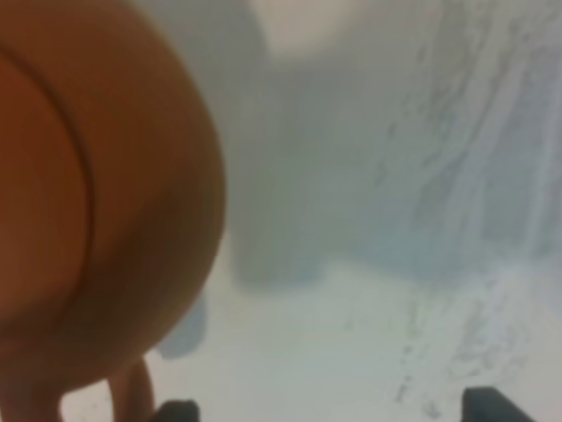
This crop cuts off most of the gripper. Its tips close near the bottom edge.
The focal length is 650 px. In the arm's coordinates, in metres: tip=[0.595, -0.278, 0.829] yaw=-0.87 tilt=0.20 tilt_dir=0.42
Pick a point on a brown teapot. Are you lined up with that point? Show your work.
Brown teapot: at (91, 186)
Going straight down, the gripper lands at: (288, 313)
Error right in the picture ≈ -0.038 m
Error up in the picture ≈ 0.043 m
Picture right, in the arm's axes = (cos(yaw), sin(yaw)) = (cos(-0.87), sin(-0.87)) = (0.645, -0.764)
Picture up, in the arm's axes = (-sin(yaw), cos(yaw)) = (0.764, 0.645)
Move = error right × picture right + error up × picture up = -0.038 × (0.645, -0.764) + 0.043 × (0.764, 0.645) = (0.008, 0.057) m
New position = tip + move = (0.595, -0.278) + (0.008, 0.057) = (0.603, -0.221) m
Distance to move = √(0.008² + 0.057²) = 0.058 m
Lined up (within 0.02 m)? 0.058 ≥ 0.02, so no
